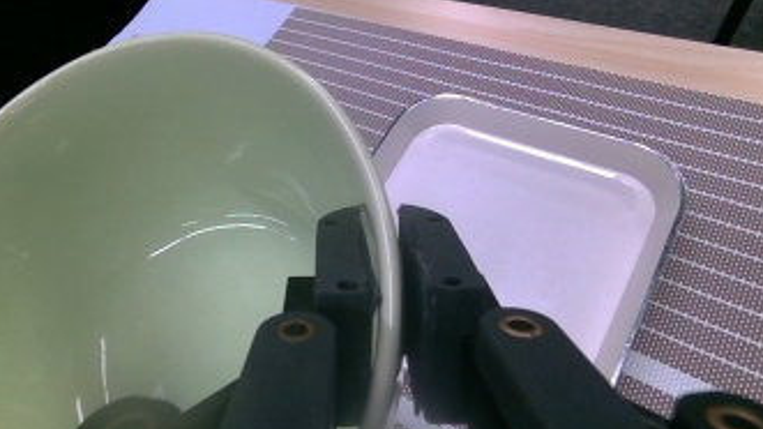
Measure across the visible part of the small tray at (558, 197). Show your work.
Actual size ≈ 15.9 cm
Edges: (414, 108), (653, 280)
Size in pixels = √((653 - 414)² + (280 - 108)²) = 294 px
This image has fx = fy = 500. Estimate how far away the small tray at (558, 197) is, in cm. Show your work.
Depth = focal length · actual size / size in pixels = 500 · 15.9 / 294 = 27.0 cm
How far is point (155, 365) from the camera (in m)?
0.178
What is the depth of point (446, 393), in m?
0.079
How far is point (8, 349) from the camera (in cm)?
16.6
